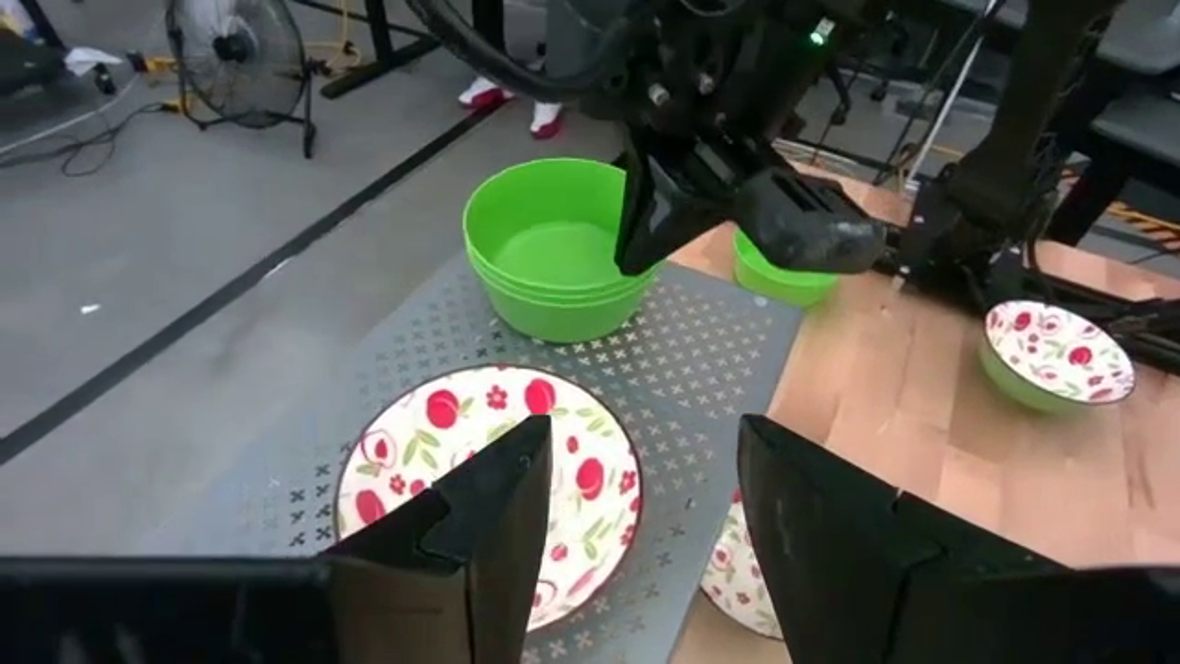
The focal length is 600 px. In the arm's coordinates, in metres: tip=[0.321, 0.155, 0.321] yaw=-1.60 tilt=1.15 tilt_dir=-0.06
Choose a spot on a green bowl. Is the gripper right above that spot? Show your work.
Green bowl: pixel (546, 240)
Going straight down, the gripper lands: below the picture
Offset right in the picture ≈ -0.033 m
Offset up in the picture ≈ 0.268 m
Picture right, in the arm's axes = (cos(yaw), sin(yaw)) = (cos(-1.60), sin(-1.60)) = (-0.029, -1.000)
Picture up, in the arm's axes = (-sin(yaw), cos(yaw)) = (1.000, -0.029)
Move = offset right * picture right + offset up * picture up = -0.033 * (-0.029, -1.000) + 0.268 * (1.000, -0.029) = (0.269, 0.025) m
Target = tip + move = (0.321, 0.155) + (0.269, 0.025) = (0.590, 0.180) m
Length of the move = sqrt(0.269^2 + 0.025^2) = 0.270 m
Lined up (within 0.02 m)? 0.270 >= 0.02, so no
